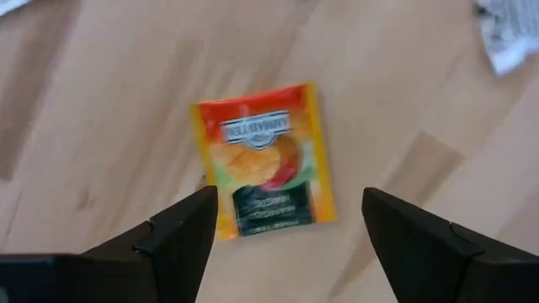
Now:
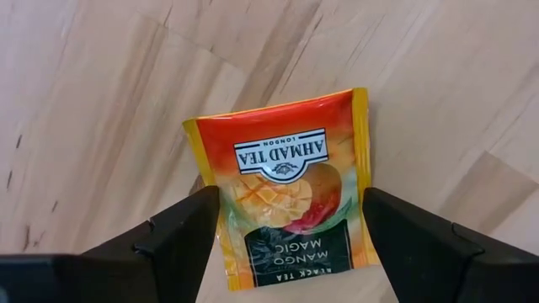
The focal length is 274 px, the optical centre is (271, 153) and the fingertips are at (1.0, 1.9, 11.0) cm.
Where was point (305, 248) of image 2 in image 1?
[277, 203]
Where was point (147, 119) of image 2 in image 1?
[181, 109]
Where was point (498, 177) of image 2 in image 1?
[431, 150]
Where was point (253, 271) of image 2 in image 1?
[238, 223]
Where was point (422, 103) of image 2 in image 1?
[368, 94]
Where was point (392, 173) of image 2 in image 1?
[343, 144]
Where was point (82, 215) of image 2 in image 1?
[128, 181]
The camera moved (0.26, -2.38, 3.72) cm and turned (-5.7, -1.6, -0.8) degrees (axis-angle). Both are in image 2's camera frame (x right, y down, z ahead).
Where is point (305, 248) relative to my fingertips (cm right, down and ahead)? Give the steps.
In image 1: (277, 203)
Lens distortion: small
With the camera's turn undone = (277, 203) rotated by (5.7, 1.6, 0.8) degrees = (284, 175)
Shift in y = 175 - 248 = -73 px
Pixels from centre = 175 - 153 = 22 px
Depth = (focal length * move down - pixels from centre * move ahead) / shift = (274 * (-2.38) - 22 * 3.72) / (-73) = (-652.12 - 81.84) / (-73) = -733.96 / (-73) = 10.1 cm
Right of the camera = (x - centre x) * depth / focal length = (305 - 271) * 10.1 / 274 = 1.3 cm
Down from the camera = (y - centre y) * depth / focal length = (248 - 153) * 10.1 / 274 = 3.5 cm
From the fingertips = (right, down, depth) - fingertips = (1.3, 3.5, 10.1) - (1.0, 1.9, 11.0) = (0.3, 1.6, -0.9) cm
Would closing now pinch that exact spot? maybe
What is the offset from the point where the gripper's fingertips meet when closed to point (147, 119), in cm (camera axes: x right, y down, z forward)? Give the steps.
In image 1: (181, 109)
Lens distortion: small
With the camera's turn undone = (181, 109) rotated by (5.7, 1.6, 0.8) degrees = (188, 80)
Shift in x = 188 - 147 = 41 px
Pixels from centre = 188 - 271 = -83 px
Depth = (focal length * move right - pixels from centre * move ahead) / shift = (274 * 0.26 - (-83) * 3.72) / 41 = (71.24 - (-308.76)) / 41 = 380 / 41 = 9.3 cm
Right of the camera = (x - centre x) * depth / focal length = (147 - 271) * 9.3 / 274 = -4.2 cm
Down from the camera = (y - centre y) * depth / focal length = (119 - 153) * 9.3 / 274 = -1.2 cm
From the fingertips = (right, down, depth) - fingertips = (-4.2, -1.2, 9.3) - (1.0, 1.9, 11.0) = (-5.2, -3.1, -1.7) cm
Would closing now pinch that exact spot? no
